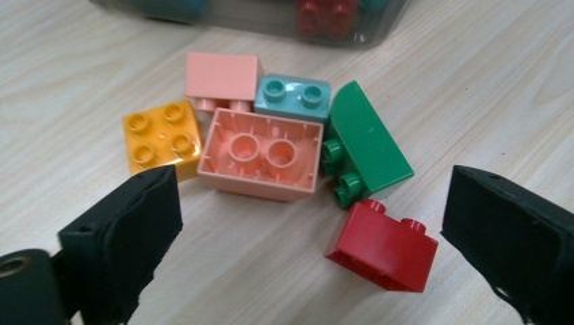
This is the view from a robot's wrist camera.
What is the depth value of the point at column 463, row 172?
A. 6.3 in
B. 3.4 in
B
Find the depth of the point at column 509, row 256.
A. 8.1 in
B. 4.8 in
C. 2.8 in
C
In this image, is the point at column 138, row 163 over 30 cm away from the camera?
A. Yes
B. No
B
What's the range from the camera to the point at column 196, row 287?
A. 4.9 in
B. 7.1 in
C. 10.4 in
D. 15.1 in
A
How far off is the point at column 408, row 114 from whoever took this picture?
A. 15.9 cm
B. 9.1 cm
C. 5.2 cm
A
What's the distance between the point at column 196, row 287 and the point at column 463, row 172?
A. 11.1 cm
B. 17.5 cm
A
